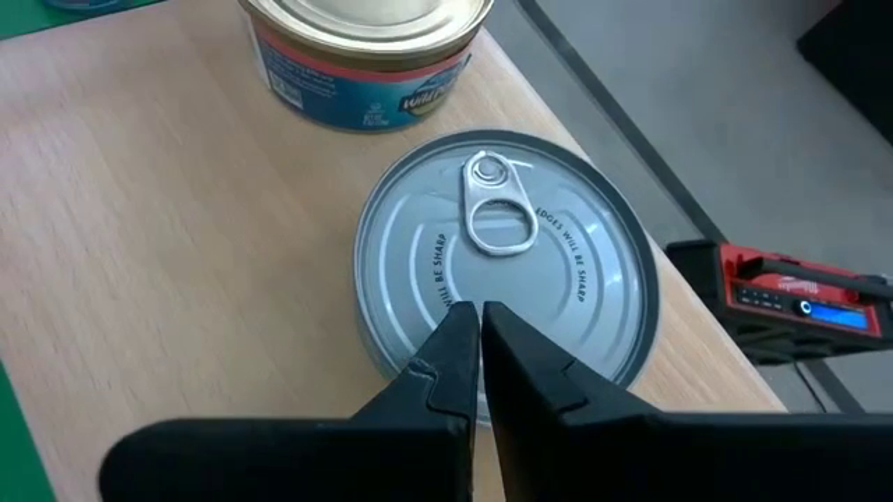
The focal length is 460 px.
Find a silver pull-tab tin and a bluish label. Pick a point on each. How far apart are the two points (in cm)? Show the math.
Silver pull-tab tin: at (491, 180), depth ≈ 13.9 cm
Bluish label: at (355, 102), depth ≈ 14.5 cm
Offset across the image ≈ 5.0 cm
Depth offset = 14.5 − 13.9 = 0.6 cm
Straight-line distance = √(offset across the image² + depth offset²) = √(5.0² + 0.6²) = 5.0 cm
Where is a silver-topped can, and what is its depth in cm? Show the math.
Position in the image: (497, 222)
Opposite edges: (354, 249), (653, 261)
Size in pixels = √((653 − 354)² + (261 − 249)²) = 299 px
Actual size ≈ 8.9 cm
Distance = focal length × actual size / size in pixels = 460 × 8.9 / 299 = 13.7 cm
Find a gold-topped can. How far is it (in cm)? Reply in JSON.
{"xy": [360, 57], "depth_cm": 12.6}
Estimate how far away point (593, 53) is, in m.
1.675
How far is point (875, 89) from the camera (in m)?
1.717
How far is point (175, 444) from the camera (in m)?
0.034
